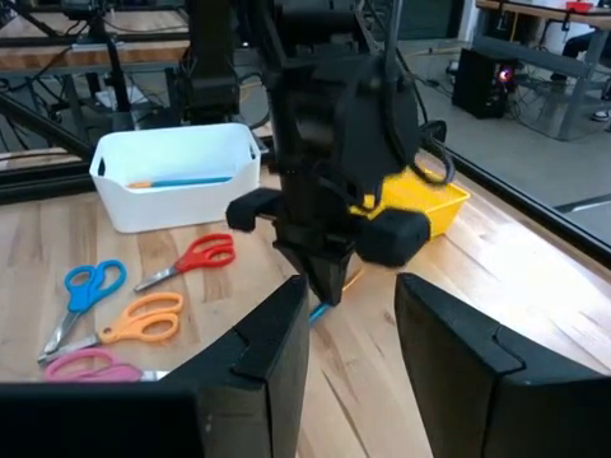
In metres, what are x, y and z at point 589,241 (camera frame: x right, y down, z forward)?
(0.340, 0.014, 0.479)

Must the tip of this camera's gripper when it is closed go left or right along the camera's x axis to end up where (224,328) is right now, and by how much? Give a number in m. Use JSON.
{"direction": "left", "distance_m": 0.089}

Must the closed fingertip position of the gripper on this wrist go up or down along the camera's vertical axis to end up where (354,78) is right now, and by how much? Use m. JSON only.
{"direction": "up", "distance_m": 0.102}

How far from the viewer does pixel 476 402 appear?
0.223 feet

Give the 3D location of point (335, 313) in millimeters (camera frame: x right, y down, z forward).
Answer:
(29, 82, 404)

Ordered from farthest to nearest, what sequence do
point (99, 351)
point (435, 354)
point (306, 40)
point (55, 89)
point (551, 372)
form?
1. point (55, 89)
2. point (99, 351)
3. point (306, 40)
4. point (435, 354)
5. point (551, 372)

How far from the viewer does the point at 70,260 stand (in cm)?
46.9

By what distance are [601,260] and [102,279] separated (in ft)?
1.827

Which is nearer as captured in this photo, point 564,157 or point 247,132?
point 247,132

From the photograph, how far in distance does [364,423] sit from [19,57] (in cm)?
154.5

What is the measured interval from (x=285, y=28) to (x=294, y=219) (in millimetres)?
144

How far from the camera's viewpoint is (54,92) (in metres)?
2.474

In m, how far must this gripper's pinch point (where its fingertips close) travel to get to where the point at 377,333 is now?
0.290

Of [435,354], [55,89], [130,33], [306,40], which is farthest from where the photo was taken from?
[55,89]

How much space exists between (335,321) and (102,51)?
139.8 centimetres

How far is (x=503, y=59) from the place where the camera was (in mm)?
3137

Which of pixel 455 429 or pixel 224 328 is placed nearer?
pixel 455 429

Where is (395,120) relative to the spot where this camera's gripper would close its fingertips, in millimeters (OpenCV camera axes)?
(39, -82, 135)

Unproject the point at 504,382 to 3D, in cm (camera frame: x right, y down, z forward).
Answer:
(2.9, 2.2, 5.9)

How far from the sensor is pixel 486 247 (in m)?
0.496

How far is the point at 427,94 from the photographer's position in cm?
389.0

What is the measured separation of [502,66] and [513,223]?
3.159 m

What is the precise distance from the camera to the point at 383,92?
238mm

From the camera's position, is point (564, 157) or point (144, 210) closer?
point (144, 210)

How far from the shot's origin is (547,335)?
38.0cm

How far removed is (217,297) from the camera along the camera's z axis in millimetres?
422

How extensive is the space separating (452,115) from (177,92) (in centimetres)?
322.8
